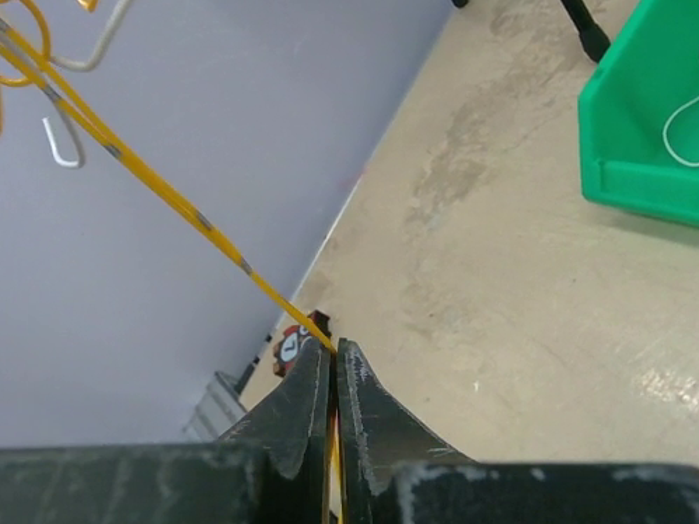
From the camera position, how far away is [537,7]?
0.540 metres

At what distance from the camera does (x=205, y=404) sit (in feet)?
2.132

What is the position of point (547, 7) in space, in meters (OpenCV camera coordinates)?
(0.186, -0.239, 0.529)

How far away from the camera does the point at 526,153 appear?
458 mm

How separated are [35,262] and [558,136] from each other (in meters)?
0.497

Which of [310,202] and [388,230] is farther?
[310,202]

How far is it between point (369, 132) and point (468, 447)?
0.443 metres

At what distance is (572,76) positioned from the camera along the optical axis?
0.460 meters

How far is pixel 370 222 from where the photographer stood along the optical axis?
0.583 meters

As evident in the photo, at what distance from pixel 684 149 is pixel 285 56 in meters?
0.431

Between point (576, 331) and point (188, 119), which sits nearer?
point (576, 331)

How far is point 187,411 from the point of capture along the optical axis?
0.650m

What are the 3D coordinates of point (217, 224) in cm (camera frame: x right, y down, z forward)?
(-15.0, -4.2, 62.7)

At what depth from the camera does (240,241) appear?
25.29 inches

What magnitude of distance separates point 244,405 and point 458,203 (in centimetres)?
31.5

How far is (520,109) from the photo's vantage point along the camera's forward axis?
48.8 cm

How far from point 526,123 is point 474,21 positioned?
0.659 ft

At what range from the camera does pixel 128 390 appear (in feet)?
1.998

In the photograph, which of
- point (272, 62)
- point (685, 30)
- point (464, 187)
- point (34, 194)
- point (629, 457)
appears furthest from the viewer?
point (272, 62)

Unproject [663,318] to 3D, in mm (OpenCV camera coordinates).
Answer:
(179, 32, 313)

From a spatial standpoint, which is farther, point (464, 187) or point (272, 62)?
point (272, 62)

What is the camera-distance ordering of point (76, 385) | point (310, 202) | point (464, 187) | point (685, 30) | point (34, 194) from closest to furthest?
1. point (685, 30)
2. point (464, 187)
3. point (34, 194)
4. point (76, 385)
5. point (310, 202)

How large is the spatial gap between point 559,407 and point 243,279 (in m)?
0.414
